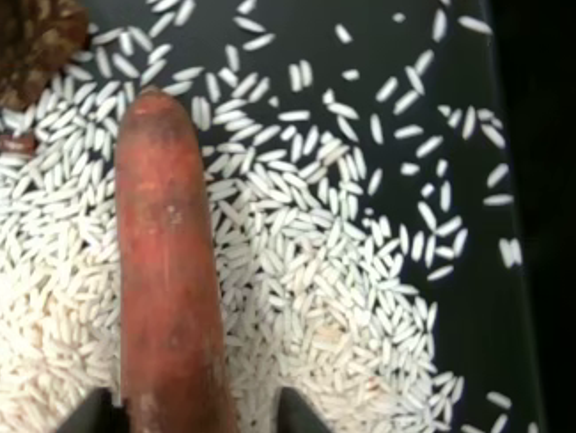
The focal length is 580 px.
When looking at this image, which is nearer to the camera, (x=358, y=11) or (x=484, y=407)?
(x=358, y=11)

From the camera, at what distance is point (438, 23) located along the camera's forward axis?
0.138 m

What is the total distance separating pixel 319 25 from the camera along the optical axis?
0.435ft

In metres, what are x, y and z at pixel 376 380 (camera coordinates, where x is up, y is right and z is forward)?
(-0.040, 0.021, 0.147)

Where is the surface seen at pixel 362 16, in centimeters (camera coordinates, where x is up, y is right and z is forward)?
(4.5, 1.6, 13.4)

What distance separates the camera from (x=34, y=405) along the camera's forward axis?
129mm

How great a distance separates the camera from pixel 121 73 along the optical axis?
124mm

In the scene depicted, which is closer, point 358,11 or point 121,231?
point 121,231

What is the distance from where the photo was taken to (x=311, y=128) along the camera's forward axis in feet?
0.444

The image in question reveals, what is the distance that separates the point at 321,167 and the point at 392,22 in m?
0.037

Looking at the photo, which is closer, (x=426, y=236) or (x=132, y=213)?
(x=132, y=213)

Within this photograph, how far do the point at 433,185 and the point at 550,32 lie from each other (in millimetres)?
40

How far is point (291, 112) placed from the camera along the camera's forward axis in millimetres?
134

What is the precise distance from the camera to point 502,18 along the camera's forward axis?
13.7cm

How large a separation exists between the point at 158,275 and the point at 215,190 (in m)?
0.031

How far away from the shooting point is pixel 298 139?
13.5 centimetres

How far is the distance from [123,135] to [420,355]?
9.0cm

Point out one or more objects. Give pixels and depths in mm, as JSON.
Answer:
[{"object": "orange-brown carrot stick", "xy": [169, 265], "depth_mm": 109}, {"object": "white rice", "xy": [15, 311], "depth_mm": 125}]
